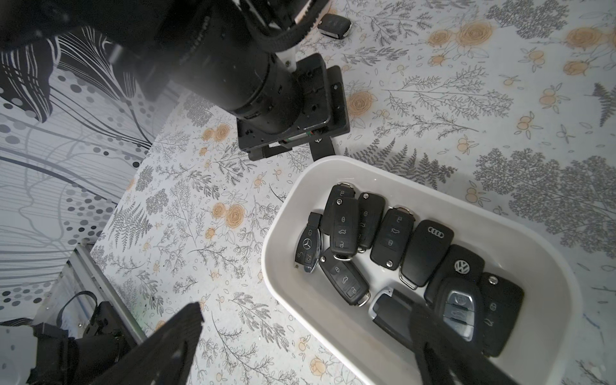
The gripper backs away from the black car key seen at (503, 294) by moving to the left.
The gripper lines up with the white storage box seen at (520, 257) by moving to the right.
